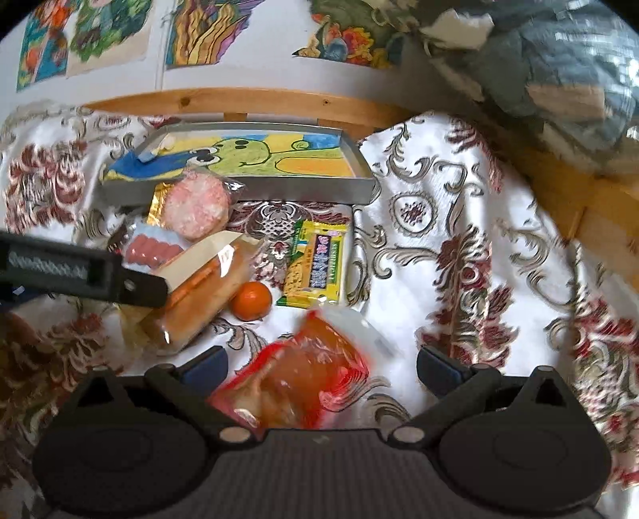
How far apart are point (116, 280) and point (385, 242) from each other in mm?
269

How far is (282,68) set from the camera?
0.514 meters

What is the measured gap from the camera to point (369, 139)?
480mm

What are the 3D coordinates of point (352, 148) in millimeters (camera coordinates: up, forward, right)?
(211, 453, 47)

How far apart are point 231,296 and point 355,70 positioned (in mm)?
575

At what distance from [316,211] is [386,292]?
13.2 centimetres

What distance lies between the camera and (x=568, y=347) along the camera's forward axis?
16.2cm

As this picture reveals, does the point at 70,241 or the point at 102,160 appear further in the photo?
the point at 102,160

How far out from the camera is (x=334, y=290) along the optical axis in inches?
10.58

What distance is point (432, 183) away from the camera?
34.5cm

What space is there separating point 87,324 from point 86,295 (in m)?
0.168

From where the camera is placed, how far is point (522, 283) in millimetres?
230

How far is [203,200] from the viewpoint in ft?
0.899

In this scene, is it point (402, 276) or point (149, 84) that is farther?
point (149, 84)

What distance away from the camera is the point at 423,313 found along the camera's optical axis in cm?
24.4

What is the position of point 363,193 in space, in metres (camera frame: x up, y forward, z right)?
(0.100, 0.344, 0.048)

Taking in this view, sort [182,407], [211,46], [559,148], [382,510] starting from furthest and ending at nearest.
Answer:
1. [211,46]
2. [559,148]
3. [182,407]
4. [382,510]

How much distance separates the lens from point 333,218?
13.31 inches

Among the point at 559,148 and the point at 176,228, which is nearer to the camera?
the point at 176,228

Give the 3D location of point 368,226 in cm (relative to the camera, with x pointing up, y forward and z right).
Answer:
(5.6, 32.0, 4.9)

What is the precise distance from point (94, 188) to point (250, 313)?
0.280m

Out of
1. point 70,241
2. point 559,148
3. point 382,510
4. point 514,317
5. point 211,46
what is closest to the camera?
point 382,510

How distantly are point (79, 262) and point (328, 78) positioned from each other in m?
0.627
